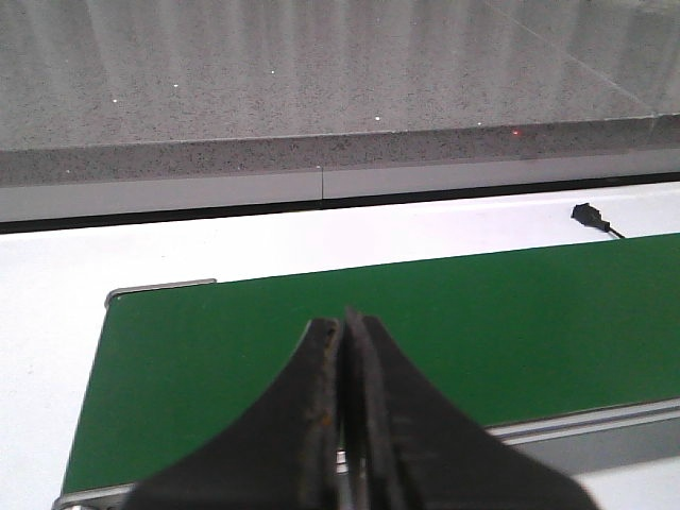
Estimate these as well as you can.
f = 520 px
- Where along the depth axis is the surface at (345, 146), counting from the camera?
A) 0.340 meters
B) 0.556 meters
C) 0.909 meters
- B)
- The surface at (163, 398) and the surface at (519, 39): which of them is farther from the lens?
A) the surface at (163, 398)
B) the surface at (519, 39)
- B)
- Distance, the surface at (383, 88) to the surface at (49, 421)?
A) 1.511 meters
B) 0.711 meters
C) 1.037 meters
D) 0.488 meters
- D)
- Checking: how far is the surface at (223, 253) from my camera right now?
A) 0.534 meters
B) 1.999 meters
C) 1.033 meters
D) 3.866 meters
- A)
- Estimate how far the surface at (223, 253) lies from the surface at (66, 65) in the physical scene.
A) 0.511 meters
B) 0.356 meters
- B)
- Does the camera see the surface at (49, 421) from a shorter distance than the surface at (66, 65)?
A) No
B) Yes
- B)
